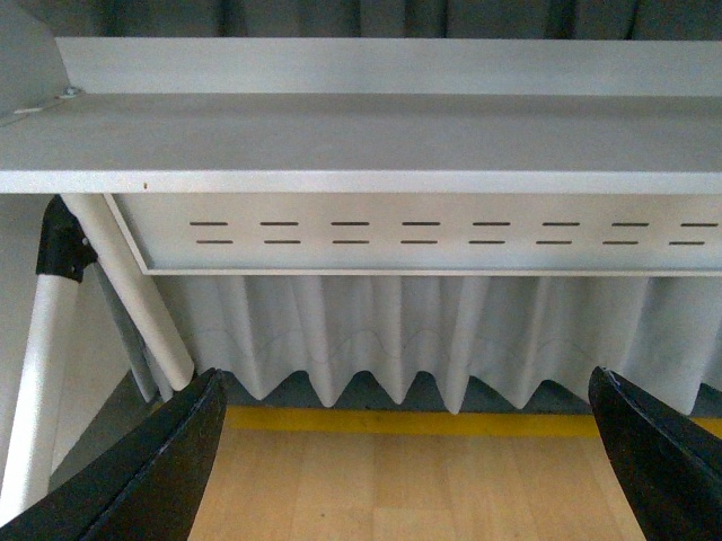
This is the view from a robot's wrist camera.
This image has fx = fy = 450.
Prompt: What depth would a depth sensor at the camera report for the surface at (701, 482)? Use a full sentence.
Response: The distance from the camera to the surface at (701, 482) comes out to 69 mm.

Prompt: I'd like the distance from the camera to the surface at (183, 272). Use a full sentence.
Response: The distance between the lens and the surface at (183, 272) is 576 mm.

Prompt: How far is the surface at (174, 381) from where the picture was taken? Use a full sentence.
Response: Judging by eye, the surface at (174, 381) is 685 mm from the camera.

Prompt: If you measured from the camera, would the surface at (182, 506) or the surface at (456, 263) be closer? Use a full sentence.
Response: Out of the surface at (182, 506) and the surface at (456, 263), closest to the camera is the surface at (182, 506).

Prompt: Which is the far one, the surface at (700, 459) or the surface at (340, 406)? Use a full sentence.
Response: Seen from the camera, of the surface at (700, 459) and the surface at (340, 406) the further one is the surface at (340, 406).

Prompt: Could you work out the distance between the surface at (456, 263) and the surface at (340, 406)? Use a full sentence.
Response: The direct distance between the surface at (456, 263) and the surface at (340, 406) works out to 388 mm.

